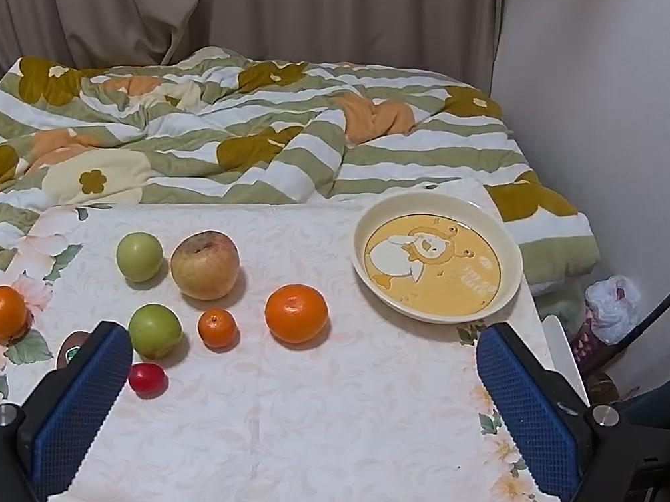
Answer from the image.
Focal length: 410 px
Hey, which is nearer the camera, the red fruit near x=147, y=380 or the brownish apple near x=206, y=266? I'd say the red fruit.
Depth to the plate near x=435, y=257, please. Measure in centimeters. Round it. The depth is 46cm.
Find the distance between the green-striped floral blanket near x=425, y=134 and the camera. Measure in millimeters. I'd say 1025mm.
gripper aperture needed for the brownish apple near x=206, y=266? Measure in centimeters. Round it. Around 7cm across.
